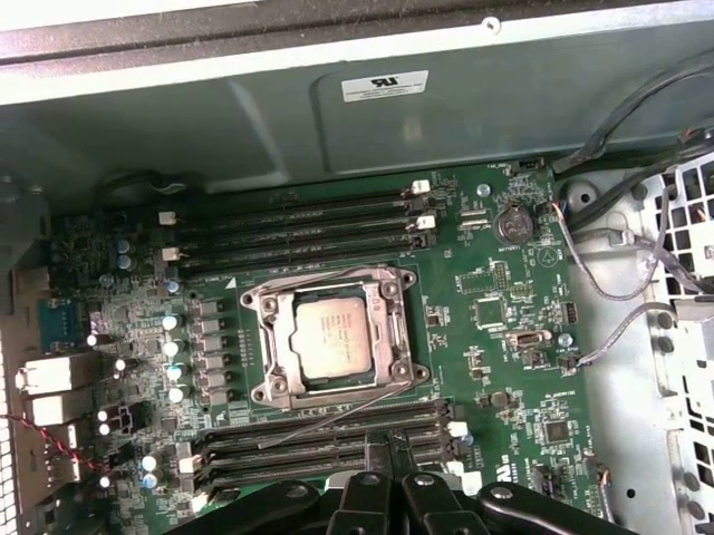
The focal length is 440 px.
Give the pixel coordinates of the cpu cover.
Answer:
[385,357]

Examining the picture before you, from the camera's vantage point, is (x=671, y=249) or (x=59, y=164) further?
(x=671, y=249)

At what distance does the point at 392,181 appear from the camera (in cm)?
26.2

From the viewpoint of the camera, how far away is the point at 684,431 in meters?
0.27

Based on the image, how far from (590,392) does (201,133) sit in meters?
0.27

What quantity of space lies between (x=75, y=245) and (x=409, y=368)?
0.689ft

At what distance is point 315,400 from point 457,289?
10.6cm

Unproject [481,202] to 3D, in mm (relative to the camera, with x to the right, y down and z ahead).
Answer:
(74, -42, 265)

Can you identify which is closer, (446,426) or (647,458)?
(446,426)

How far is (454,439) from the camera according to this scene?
0.24m

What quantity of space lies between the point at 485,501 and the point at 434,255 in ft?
0.56

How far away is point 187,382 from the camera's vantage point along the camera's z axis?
0.838ft

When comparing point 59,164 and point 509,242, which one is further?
point 509,242

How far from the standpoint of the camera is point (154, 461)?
0.803ft

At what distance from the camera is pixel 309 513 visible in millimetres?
97

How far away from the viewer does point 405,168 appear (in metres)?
0.26

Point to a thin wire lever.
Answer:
(335, 417)

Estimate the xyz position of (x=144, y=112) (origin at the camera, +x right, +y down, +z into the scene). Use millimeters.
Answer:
(-78, -59, 161)

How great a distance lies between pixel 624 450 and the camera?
0.27 m
